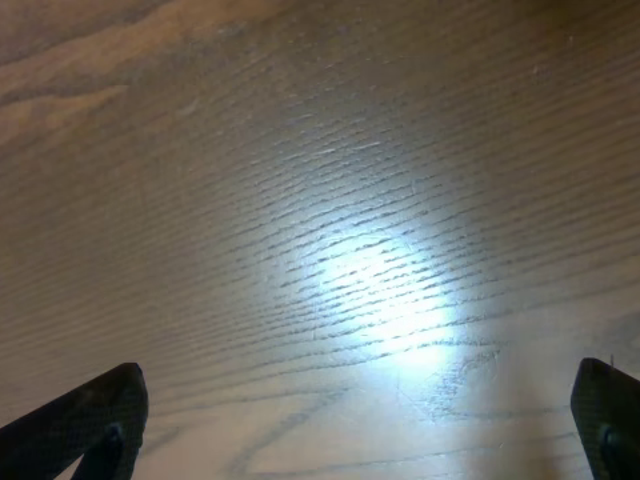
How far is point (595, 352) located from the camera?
0.673 ft

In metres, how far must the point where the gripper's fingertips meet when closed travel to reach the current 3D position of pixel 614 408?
0.050

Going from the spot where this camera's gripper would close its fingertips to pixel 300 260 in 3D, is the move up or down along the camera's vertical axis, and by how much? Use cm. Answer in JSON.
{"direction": "up", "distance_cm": 2.5}

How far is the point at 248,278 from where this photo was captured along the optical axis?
0.219m

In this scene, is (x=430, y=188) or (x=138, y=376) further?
(x=430, y=188)

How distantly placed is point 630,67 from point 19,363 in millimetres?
345

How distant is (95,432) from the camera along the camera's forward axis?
3.26 inches

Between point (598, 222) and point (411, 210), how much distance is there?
81mm

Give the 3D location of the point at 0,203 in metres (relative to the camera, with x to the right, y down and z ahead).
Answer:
(-0.156, -0.018, 0.224)

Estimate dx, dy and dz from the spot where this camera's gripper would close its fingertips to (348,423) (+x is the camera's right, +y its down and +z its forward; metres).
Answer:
(0.009, 0.072, 0.155)

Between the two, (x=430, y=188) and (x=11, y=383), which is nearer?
(x=430, y=188)

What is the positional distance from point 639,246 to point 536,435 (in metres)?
0.122

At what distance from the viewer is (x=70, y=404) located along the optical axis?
7.8 cm

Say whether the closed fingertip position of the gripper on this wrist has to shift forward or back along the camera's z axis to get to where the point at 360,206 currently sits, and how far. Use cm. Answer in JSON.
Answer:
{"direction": "forward", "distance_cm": 9.9}

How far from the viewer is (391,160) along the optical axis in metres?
0.183

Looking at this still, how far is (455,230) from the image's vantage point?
0.190 meters

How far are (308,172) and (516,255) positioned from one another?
0.101 meters

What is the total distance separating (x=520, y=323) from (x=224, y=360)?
15.8 centimetres

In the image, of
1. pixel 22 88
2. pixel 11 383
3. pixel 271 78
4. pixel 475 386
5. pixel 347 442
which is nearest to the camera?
pixel 271 78

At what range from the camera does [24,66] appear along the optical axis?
0.193m

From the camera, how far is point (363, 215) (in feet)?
0.640

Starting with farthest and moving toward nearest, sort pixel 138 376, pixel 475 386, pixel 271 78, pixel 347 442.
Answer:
pixel 347 442, pixel 475 386, pixel 271 78, pixel 138 376

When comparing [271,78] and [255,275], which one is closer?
[271,78]

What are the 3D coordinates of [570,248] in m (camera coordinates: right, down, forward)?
(0.112, 0.004, 0.185)

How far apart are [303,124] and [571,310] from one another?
0.152 meters

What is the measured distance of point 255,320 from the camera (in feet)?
0.752

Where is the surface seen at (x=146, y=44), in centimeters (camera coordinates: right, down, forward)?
(-7.0, -7.9, 18.0)
